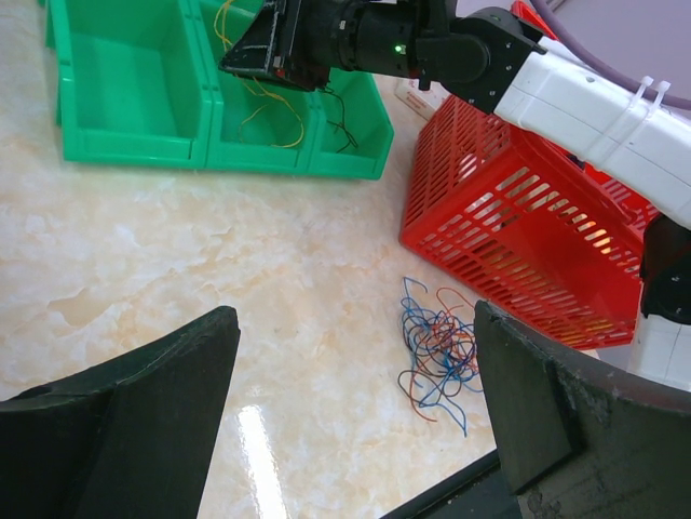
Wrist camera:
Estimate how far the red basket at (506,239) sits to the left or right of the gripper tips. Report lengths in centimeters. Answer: right by 18.4 centimeters
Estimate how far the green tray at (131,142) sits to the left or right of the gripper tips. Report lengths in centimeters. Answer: left by 20.1 centimeters
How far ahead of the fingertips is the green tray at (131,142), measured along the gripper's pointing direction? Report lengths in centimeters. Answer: 24.0 centimeters
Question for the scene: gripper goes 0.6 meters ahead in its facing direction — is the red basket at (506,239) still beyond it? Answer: no
